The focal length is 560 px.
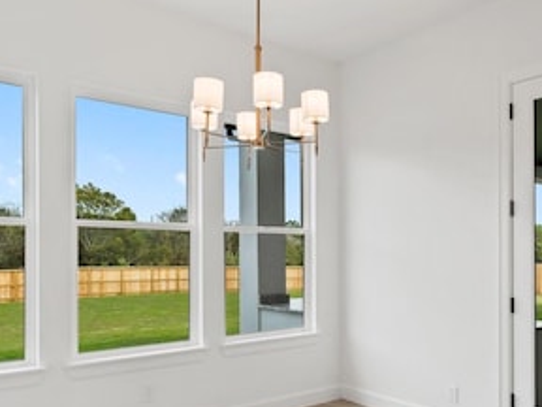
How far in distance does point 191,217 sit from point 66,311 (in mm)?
1071

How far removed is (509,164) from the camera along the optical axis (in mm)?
3573

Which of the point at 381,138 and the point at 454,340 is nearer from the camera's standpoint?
the point at 454,340

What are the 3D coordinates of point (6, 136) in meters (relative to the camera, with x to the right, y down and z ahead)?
(-1.60, -0.39, 3.74)

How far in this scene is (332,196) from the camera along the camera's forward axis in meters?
5.00

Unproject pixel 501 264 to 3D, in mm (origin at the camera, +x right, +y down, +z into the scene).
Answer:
(1564, 415, 3555)

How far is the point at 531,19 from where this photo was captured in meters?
3.52

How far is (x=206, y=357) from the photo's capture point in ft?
13.8

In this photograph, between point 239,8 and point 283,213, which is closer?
point 239,8

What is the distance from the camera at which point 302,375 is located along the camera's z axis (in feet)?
15.3

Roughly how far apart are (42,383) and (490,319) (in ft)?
9.62

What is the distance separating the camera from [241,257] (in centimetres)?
462

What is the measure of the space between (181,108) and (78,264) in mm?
1334

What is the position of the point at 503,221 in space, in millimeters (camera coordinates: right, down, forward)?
(1575, 122, 3567)

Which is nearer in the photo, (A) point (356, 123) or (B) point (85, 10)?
(B) point (85, 10)

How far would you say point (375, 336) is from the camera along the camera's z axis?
4.58m

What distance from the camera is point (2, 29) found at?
3.65m

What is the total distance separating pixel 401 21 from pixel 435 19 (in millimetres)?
252

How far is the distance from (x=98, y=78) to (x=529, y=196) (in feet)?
9.68

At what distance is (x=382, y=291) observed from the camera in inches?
179

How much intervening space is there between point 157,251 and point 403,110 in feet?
7.23
